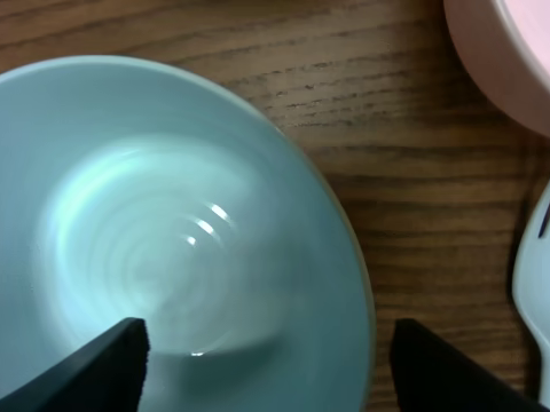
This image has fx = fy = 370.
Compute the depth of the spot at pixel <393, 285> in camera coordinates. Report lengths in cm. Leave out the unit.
12.3
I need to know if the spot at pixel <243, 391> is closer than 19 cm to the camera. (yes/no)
Yes.
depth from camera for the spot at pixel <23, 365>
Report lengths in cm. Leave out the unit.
11.5
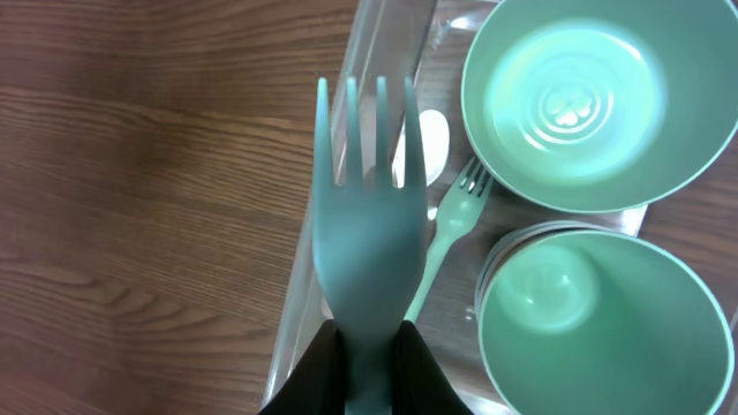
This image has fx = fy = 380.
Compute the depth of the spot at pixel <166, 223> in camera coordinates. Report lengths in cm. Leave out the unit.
31.6
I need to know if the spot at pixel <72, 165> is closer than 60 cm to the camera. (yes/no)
Yes.
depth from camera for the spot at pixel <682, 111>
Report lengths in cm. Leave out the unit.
18.8
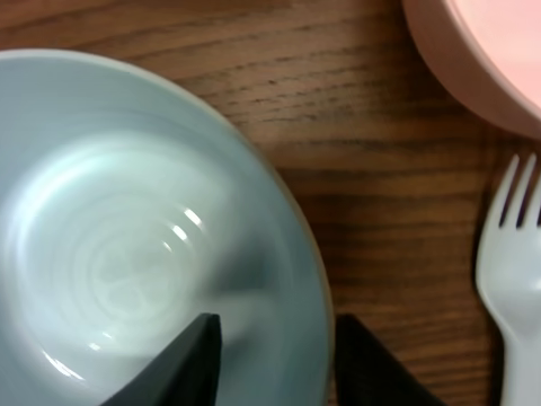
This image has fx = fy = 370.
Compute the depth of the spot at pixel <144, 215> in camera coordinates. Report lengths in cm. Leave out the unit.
12.0
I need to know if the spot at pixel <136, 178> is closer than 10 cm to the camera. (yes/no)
No.
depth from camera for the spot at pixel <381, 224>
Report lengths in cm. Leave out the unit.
11.9
